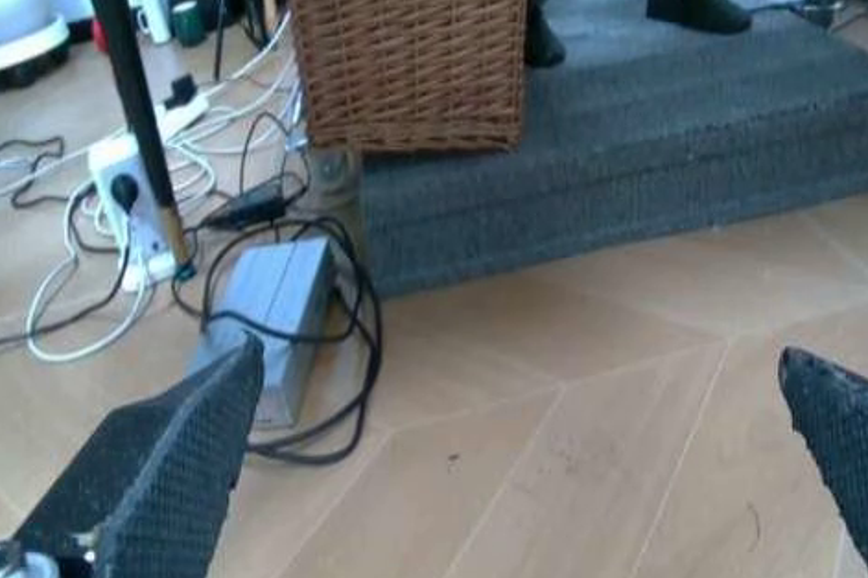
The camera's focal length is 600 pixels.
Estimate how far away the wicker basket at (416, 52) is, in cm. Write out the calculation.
Physical size ≈ 28.7 cm
Edges: (297, 52), (522, 52)
Apparent size = 522 - 297 = 225 px
Depth = focal length * physical size / apparent size = 600 * 28.7 / 225 = 76.5 cm
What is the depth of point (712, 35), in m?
1.03
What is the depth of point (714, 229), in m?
0.85
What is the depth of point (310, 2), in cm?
71.8
